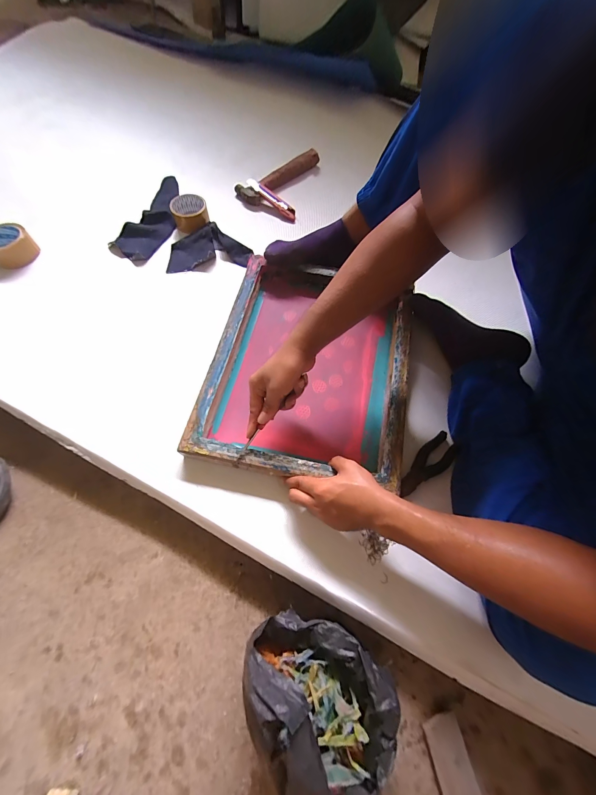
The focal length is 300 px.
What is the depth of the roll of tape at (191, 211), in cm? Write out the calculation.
Edges: (189, 193), (189, 234)
True size ≈ 10.3 cm
Apparent size = 234 − 193 = 41 px
Depth = focal length × true size / apparent size = 300 × 10.3 / 41 = 75.4 cm
